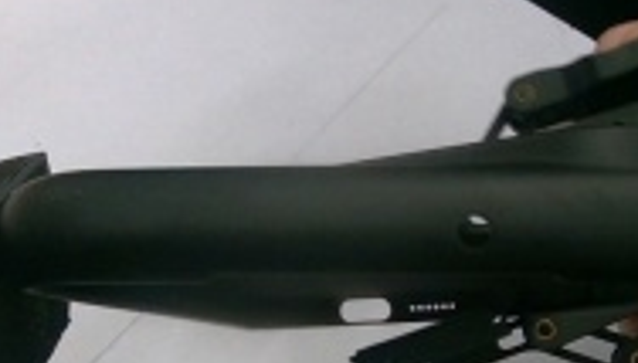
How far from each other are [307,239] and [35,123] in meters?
0.260

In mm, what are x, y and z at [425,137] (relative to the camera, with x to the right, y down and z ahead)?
(55, -22, 386)

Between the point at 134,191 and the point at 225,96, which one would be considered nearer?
the point at 134,191

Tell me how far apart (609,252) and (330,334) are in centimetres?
21.9

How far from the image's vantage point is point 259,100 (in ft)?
1.193

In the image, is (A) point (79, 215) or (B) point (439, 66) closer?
(A) point (79, 215)

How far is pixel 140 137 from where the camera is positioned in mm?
324

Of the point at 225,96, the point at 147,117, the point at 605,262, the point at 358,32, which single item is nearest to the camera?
the point at 605,262

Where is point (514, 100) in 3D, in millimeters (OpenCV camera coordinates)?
(48, -20, 185)

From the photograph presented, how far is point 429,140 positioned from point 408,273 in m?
0.310

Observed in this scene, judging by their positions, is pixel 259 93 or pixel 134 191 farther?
pixel 259 93

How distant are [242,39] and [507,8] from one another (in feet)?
0.654

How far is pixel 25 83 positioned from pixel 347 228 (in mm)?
280

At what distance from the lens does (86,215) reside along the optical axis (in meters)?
0.083

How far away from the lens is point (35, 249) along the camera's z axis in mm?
84

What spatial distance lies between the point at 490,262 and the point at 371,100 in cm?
31.7

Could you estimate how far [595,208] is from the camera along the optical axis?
7.9 centimetres

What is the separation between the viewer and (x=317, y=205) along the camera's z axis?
0.265ft

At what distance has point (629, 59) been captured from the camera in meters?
0.177

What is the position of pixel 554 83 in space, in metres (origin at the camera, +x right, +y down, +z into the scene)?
(0.058, -0.024, 0.185)

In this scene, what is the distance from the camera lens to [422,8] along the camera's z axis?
1.522 ft

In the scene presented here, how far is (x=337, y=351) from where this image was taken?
28.4 centimetres

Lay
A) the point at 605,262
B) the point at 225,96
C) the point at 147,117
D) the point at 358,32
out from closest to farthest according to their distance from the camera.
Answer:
the point at 605,262 → the point at 147,117 → the point at 225,96 → the point at 358,32
